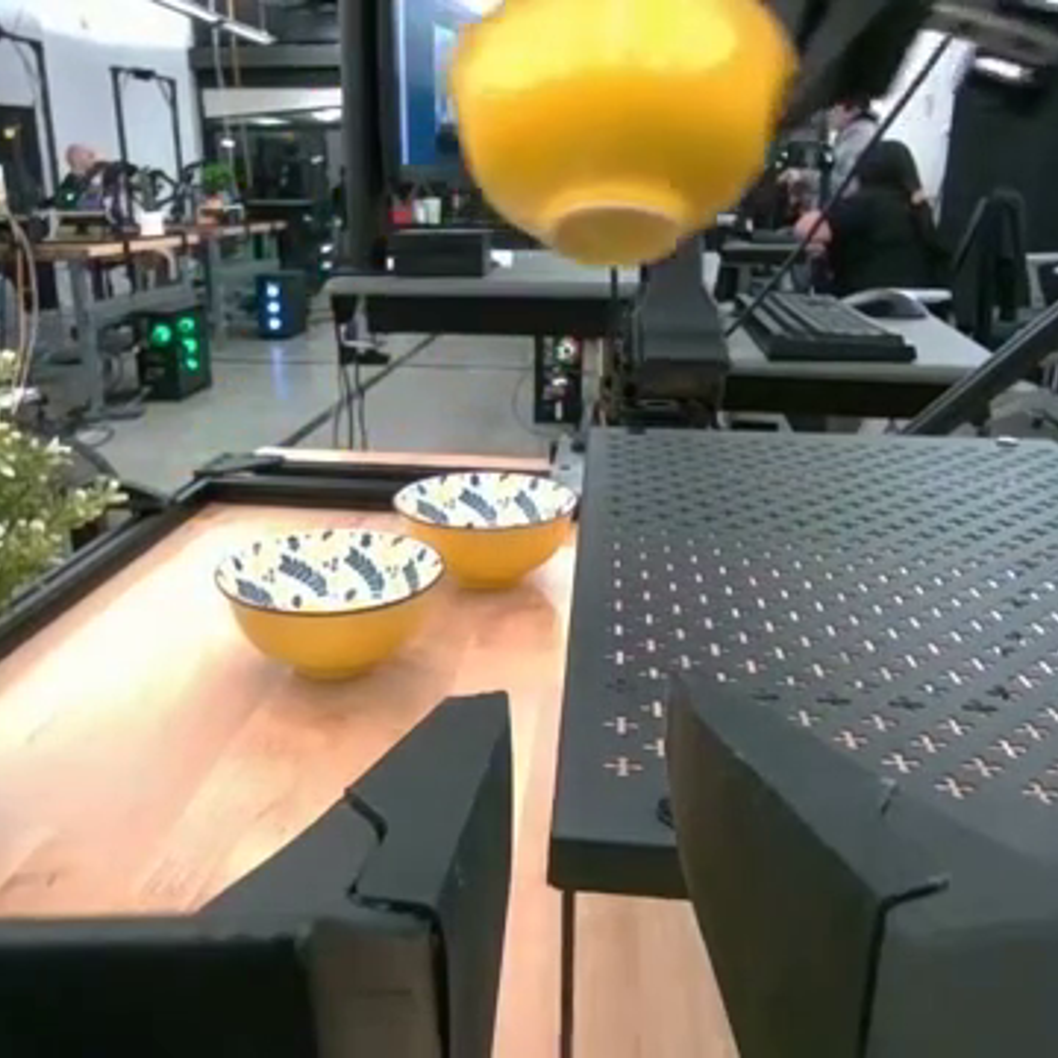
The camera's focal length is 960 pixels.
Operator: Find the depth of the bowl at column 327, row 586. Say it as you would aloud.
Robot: twenty-two inches
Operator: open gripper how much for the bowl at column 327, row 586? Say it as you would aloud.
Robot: four inches
